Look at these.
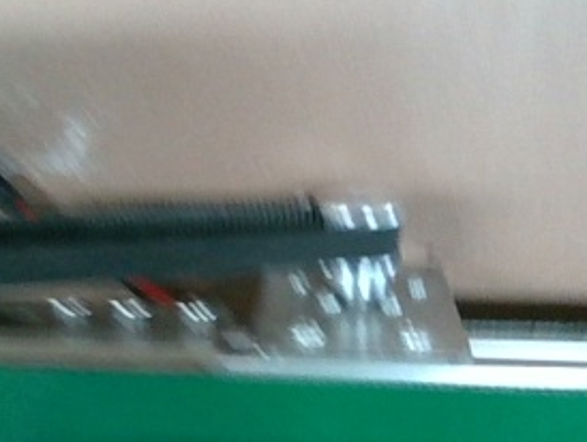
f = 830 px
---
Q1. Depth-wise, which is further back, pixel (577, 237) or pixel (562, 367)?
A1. pixel (577, 237)

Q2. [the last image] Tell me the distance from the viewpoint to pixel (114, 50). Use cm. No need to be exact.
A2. 23

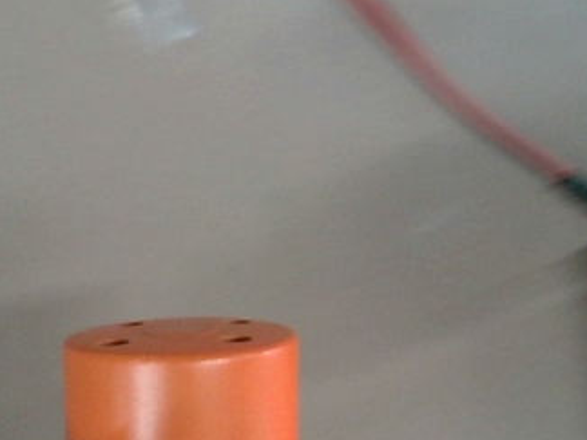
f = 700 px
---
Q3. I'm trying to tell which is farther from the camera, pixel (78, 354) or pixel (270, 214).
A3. pixel (270, 214)

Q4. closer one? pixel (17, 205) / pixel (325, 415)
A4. pixel (17, 205)

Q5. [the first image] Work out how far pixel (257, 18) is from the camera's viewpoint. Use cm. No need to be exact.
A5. 23

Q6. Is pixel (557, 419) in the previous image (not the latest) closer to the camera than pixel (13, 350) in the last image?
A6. yes

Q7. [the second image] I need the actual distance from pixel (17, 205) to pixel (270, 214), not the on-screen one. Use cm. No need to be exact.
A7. 10

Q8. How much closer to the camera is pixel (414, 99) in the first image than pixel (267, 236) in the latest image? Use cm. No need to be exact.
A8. 7

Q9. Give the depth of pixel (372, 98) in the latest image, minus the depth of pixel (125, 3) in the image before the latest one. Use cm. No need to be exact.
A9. 8

